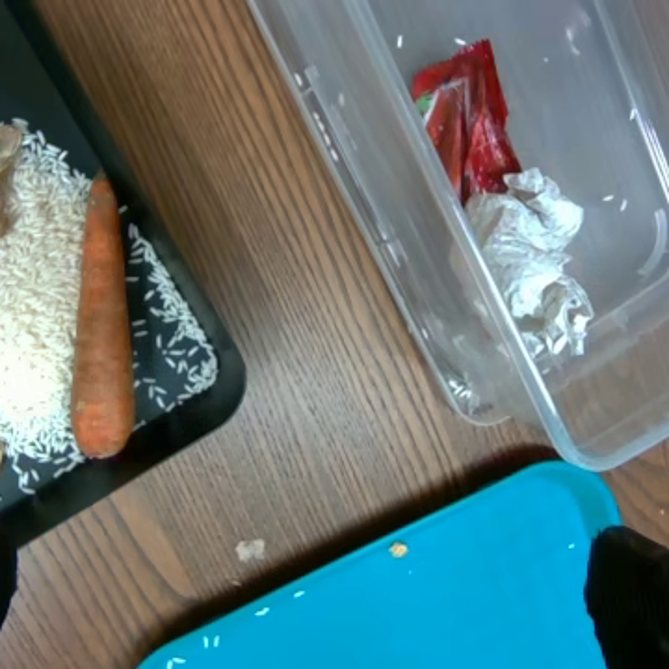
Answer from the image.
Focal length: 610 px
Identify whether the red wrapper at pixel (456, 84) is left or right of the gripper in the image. Right
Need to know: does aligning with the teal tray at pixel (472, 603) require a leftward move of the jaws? No
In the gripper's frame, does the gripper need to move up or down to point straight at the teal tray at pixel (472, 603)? Down
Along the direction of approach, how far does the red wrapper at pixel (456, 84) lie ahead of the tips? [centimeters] Approx. 24.4 centimeters
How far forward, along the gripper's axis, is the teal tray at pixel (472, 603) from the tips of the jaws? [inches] Approx. 7.0 inches
